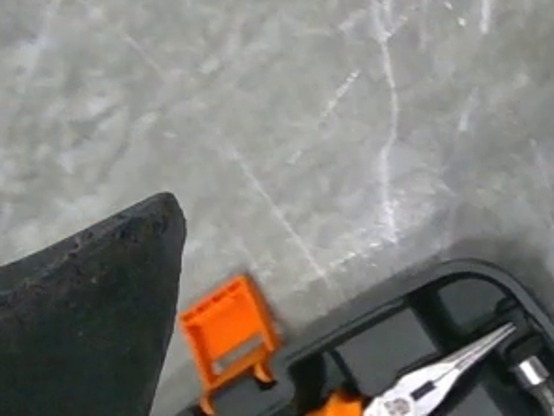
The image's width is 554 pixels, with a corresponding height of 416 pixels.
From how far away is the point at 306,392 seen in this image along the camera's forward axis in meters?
0.35

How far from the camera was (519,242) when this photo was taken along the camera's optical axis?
1.115 ft

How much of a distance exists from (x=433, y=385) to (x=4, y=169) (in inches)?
8.81

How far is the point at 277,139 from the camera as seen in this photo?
36.9 centimetres

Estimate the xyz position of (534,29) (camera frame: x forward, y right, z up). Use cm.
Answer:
(32.7, 10.9, 7.6)

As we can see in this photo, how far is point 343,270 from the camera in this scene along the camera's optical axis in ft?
1.20

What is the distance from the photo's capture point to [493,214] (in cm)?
34.2

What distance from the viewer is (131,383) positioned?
137mm

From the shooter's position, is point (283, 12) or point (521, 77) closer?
point (521, 77)

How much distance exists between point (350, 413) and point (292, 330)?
0.05m

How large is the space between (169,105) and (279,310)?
0.10 meters

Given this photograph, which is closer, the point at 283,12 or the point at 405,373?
the point at 405,373

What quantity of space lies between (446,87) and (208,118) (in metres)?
0.11

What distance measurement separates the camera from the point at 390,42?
347 mm

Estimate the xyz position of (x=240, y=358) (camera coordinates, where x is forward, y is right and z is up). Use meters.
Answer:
(0.376, -0.014, -0.066)

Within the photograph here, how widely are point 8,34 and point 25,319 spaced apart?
32.8 centimetres

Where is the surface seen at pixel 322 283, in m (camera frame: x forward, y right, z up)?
(0.370, 0.022, -0.033)

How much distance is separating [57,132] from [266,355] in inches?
5.68

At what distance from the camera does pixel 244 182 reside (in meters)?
0.38

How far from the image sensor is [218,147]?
37.8 cm
